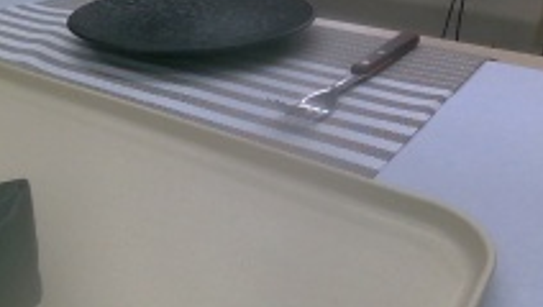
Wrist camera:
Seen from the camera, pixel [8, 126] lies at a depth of 318 millimetres.
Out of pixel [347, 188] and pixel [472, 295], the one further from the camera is pixel [347, 188].
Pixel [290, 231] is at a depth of 234 millimetres.
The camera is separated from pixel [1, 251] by 74 millimetres.
